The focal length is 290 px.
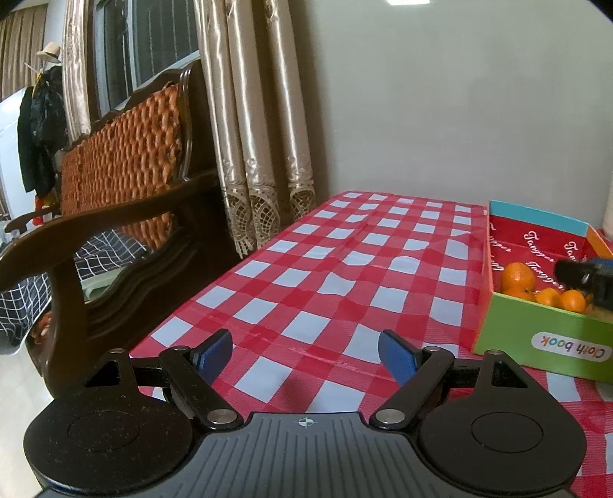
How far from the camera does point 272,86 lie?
53.9 centimetres

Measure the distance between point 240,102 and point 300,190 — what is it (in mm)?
240

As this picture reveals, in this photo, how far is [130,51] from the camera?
882 millimetres

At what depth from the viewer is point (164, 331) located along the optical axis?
0.805 feet

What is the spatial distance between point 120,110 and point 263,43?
2.455ft

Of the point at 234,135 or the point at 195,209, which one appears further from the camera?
the point at 195,209

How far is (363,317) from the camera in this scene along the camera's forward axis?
242 mm

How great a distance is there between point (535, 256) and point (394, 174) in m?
0.367

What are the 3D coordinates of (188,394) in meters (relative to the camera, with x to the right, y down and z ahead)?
(-0.032, 0.036, 0.068)

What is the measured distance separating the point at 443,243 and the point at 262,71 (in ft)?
1.637

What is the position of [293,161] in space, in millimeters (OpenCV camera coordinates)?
(-29, -227, 599)

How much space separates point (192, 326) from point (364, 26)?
0.645m

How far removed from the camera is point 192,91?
0.578 m

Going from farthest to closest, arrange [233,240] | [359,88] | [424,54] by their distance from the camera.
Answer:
[233,240] → [359,88] → [424,54]

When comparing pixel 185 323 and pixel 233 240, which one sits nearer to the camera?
pixel 185 323

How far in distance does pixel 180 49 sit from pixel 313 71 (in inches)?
35.74

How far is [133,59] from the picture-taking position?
904mm

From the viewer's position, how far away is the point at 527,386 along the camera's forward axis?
0.207 feet

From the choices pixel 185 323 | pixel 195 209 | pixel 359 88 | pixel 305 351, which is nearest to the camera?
pixel 305 351

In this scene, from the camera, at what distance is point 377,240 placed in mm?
374

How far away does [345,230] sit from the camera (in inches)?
16.30

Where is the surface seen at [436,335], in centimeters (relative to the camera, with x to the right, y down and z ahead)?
(10.5, 5.7, 21.1)
